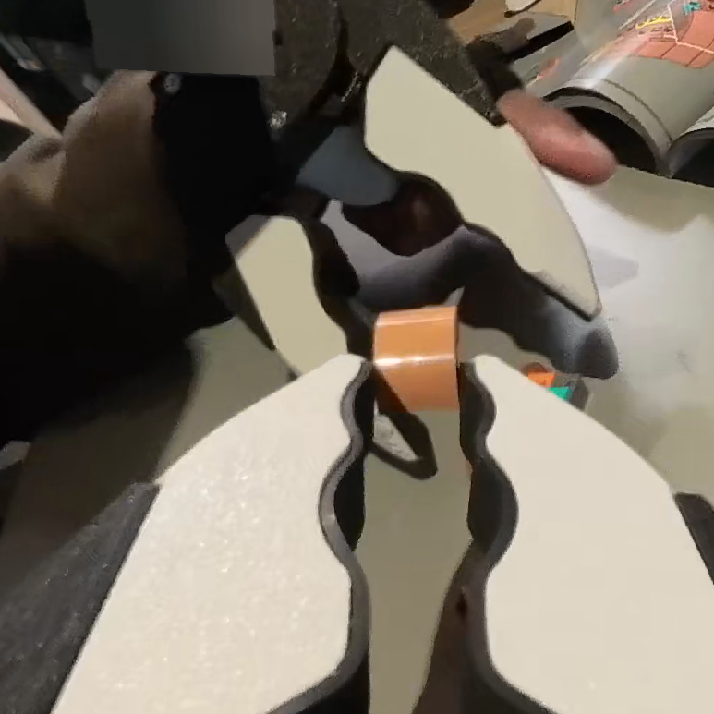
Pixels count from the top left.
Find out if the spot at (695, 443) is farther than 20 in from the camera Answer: Nope.
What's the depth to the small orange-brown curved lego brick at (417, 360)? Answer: 5.6 in.
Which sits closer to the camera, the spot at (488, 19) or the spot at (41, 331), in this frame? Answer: The spot at (41, 331).
